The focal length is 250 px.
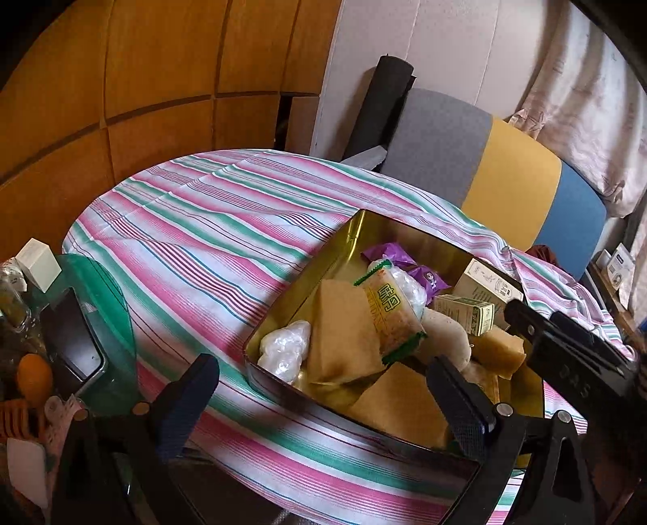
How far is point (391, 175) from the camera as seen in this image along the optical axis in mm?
949

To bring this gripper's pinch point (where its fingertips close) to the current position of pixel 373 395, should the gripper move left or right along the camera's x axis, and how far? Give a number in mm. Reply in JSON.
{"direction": "right", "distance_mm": 35}

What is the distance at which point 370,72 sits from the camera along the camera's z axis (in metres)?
0.92

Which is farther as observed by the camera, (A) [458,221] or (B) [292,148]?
(B) [292,148]

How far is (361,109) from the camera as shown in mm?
961

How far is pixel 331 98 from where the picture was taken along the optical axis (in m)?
1.10

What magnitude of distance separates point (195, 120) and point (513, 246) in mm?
1268

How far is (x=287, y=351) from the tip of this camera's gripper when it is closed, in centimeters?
5.0

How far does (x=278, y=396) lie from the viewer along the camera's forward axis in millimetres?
162

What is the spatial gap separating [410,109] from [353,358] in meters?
1.05

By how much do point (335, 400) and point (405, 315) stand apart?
0.304 ft

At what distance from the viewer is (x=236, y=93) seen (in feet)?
2.11

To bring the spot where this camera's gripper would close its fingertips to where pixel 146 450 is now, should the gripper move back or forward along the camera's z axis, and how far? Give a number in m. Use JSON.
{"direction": "back", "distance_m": 0.087}

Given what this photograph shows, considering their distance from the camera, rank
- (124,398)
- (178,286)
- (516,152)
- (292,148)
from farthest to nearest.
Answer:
(292,148), (516,152), (178,286), (124,398)

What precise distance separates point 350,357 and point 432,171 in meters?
0.95

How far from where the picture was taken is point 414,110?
79.4 centimetres

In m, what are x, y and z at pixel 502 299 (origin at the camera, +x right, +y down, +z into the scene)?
(0.216, 0.023, 0.240)

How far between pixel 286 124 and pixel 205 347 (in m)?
1.09

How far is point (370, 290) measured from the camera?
9.26 inches

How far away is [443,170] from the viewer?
2.758ft

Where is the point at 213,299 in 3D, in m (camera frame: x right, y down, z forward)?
(-0.114, 0.021, 0.241)

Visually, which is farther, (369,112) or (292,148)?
(292,148)

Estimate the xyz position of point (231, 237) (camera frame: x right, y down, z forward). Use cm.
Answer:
(-12.5, -5.9, 32.1)

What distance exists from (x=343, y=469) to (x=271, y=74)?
1.14 meters

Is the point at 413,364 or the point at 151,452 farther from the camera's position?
the point at 413,364

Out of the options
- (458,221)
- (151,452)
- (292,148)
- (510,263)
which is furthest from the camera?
(292,148)

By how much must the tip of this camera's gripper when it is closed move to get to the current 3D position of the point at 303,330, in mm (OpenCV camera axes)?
(-14, 4, 57)
